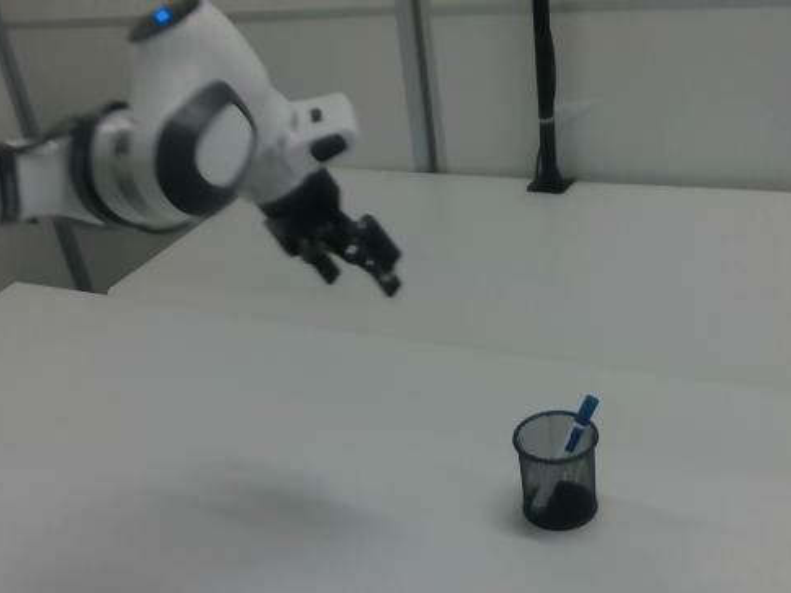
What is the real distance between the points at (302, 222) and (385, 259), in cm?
9.1
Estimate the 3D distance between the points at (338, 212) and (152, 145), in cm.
22.5
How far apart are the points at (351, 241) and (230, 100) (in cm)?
22.0
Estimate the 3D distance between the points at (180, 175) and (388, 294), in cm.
29.4
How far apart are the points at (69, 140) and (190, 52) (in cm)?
12.7
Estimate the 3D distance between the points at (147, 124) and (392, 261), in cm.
28.2
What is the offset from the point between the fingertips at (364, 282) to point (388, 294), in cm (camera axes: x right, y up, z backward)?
2.7, -1.6, 3.9
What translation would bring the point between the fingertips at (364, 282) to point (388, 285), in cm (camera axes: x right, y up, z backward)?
2.7, -0.8, 4.6
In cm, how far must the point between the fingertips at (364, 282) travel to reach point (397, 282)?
5.5
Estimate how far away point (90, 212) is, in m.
0.830
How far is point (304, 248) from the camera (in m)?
1.005
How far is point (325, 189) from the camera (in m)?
0.926
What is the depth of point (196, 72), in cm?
78.6
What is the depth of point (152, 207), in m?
0.792
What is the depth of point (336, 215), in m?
0.942
